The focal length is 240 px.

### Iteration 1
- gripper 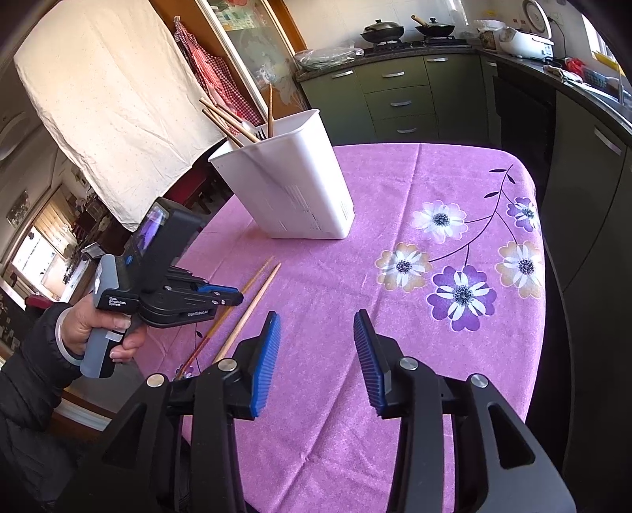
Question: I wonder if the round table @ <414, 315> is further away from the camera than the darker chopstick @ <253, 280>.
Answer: no

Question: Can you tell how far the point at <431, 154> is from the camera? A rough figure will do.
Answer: 361 millimetres

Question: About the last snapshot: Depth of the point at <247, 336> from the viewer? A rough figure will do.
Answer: 276 millimetres

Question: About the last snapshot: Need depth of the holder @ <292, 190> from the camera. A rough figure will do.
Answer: 265 millimetres


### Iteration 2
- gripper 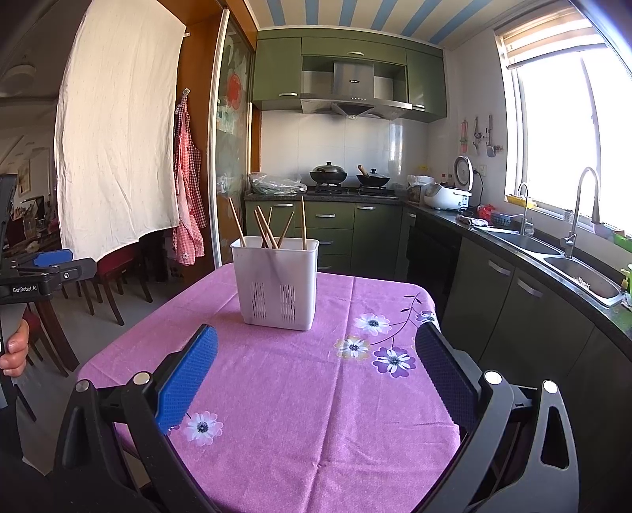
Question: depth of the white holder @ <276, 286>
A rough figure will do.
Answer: 403 millimetres

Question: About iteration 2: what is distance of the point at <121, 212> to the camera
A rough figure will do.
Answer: 858 millimetres

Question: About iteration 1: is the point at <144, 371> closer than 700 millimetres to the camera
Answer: yes

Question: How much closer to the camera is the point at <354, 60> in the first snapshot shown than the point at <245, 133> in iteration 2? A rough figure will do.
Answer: 600 millimetres

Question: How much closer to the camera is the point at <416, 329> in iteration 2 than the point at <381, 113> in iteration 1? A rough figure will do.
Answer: 1013 millimetres

